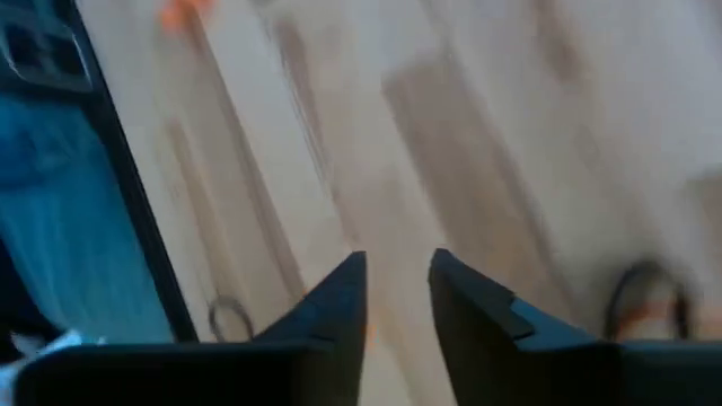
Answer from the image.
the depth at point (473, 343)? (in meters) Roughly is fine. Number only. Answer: 0.07
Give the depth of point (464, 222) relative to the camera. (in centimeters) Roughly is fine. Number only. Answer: 18
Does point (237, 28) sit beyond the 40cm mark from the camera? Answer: no
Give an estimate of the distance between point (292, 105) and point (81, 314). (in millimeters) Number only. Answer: 249
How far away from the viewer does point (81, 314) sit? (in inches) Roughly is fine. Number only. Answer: 12
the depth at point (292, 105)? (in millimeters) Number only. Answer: 213
